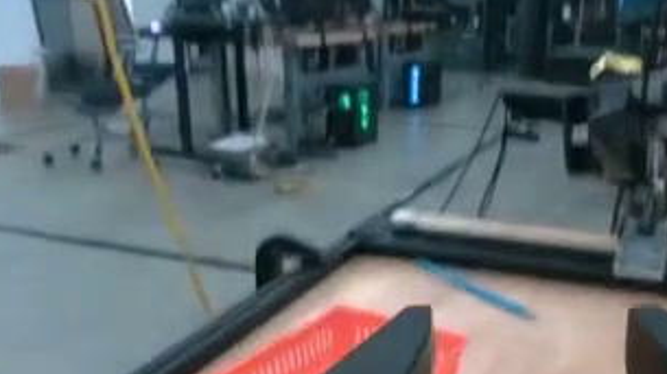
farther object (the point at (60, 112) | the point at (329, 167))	the point at (60, 112)
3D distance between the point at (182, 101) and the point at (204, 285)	2.4m
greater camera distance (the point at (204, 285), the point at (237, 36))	the point at (237, 36)
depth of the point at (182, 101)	5.2m
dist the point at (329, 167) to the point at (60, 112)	2.6m
